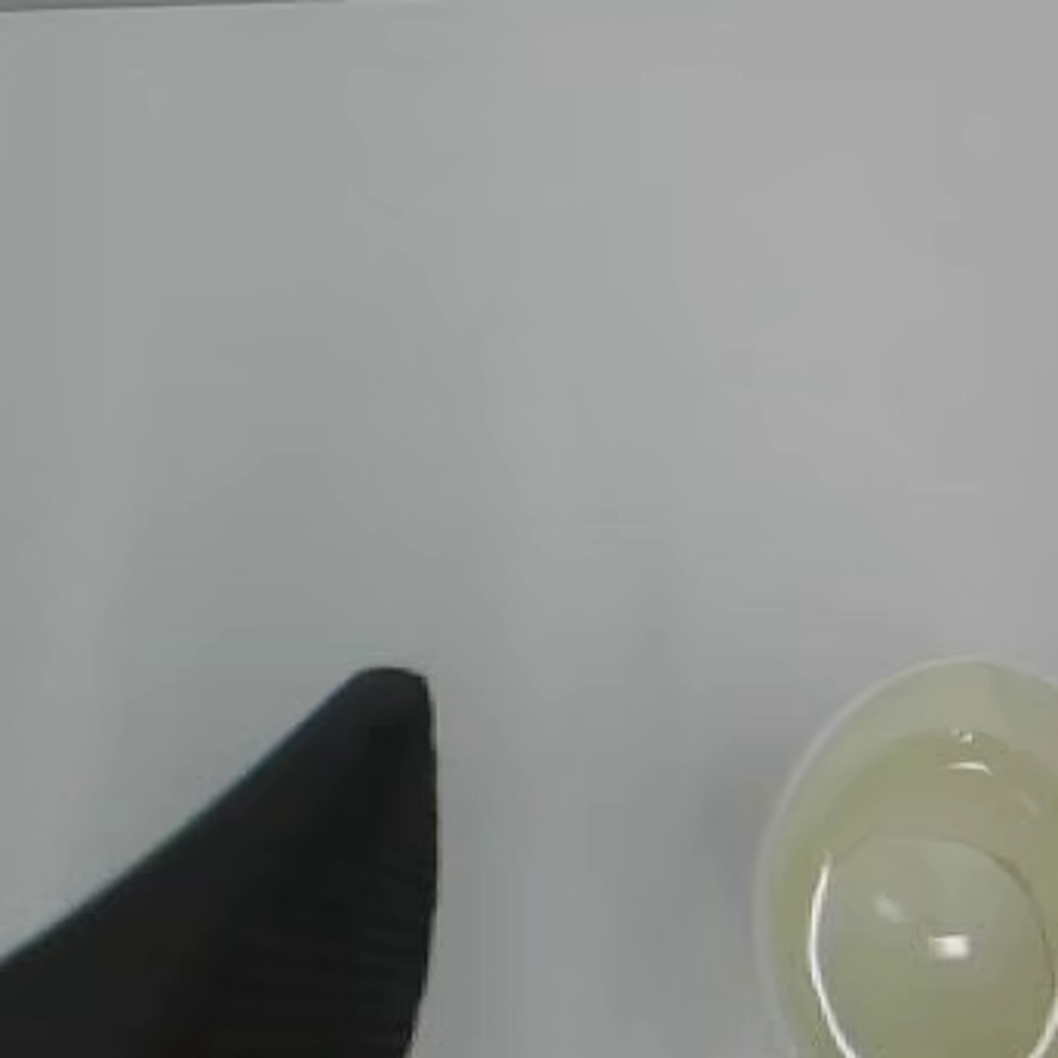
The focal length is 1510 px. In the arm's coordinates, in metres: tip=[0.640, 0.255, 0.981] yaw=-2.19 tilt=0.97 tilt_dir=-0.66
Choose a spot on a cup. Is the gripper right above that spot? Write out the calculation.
Cup: pixel (948, 961)
Where the gripper would land: below the image
Error right in the image ≈ 0.054 m
Error up in the image ≈ 0.038 m
Image right, in the arm's axes = (cos(yaw), sin(yaw)) = (cos(-2.19), sin(-2.19)) = (-0.580, -0.814)
Image up, in the arm's axes = (-sin(yaw), cos(yaw)) = (0.814, -0.580)
Move = error right × image right + error up × image up = 0.054 × (-0.580, -0.814) + 0.038 × (0.814, -0.580) = (0.000, -0.066) m
New position = tip + move = (0.640, 0.255) + (0.000, -0.066) = (0.640, 0.189) m
Distance to move = √(0.000² + (-0.066)²) = 0.066 m
Lined up (within 0.02 m)? 0.066 ≥ 0.02, so no
